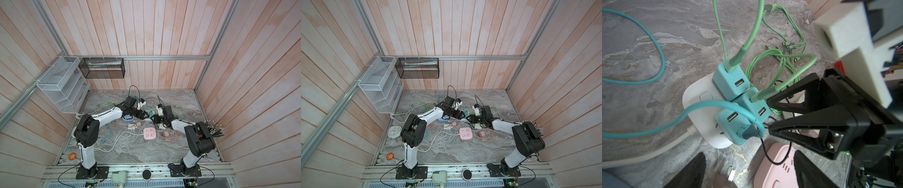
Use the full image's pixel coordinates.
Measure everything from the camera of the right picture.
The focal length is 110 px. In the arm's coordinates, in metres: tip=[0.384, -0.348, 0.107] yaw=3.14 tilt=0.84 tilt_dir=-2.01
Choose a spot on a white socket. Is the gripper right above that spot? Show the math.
White socket: pixel (699, 97)
Where the gripper would land: (729, 146)
Error right in the picture ≈ -0.045 m
Error up in the picture ≈ 0.062 m
Picture right, in the arm's axes = (cos(yaw), sin(yaw)) = (cos(3.14), sin(3.14)) = (-1.000, 0.002)
Picture up, in the arm's axes = (-sin(yaw), cos(yaw)) = (-0.002, -1.000)
Move = error right × picture right + error up × picture up = -0.045 × (-1.000, 0.002) + 0.062 × (-0.002, -1.000) = (0.045, -0.062) m
Target = tip + move = (0.384, -0.348) + (0.045, -0.062) = (0.429, -0.410) m
Length of the move = √(0.045² + (-0.062)²) = 0.077 m
Lined up (within 0.02 m)? 0.077 ≥ 0.02, so no
